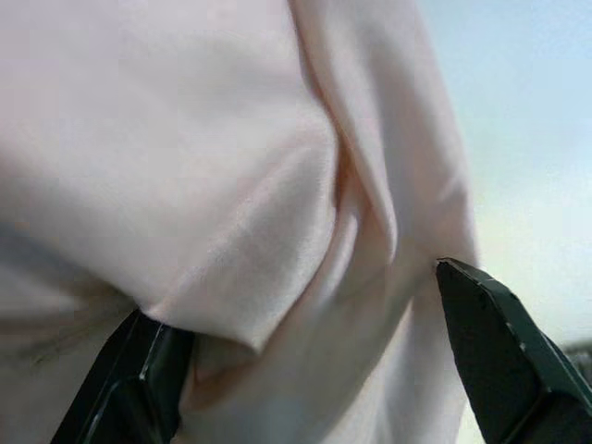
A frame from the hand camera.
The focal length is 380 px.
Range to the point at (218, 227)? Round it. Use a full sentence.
Measured from the camera, the point at (218, 227) is 7 cm away.
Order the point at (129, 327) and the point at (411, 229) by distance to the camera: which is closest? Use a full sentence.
For the point at (129, 327) versus the point at (411, 229), closer to the camera is the point at (129, 327).
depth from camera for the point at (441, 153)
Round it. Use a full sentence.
The distance from the camera to the point at (441, 153) is 9 cm.
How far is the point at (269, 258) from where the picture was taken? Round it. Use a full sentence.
The point at (269, 258) appears at a camera distance of 8 cm.
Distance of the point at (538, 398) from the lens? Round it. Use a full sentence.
Seen from the camera, the point at (538, 398) lies at a depth of 6 cm.
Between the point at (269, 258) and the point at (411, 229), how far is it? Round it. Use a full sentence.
The point at (411, 229) and the point at (269, 258) sit about 4 cm from each other.
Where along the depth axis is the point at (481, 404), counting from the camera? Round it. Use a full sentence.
Relative to the camera, the point at (481, 404) sits at a depth of 8 cm.
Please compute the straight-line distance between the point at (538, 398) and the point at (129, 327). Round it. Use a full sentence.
The point at (538, 398) and the point at (129, 327) sit about 7 cm from each other.
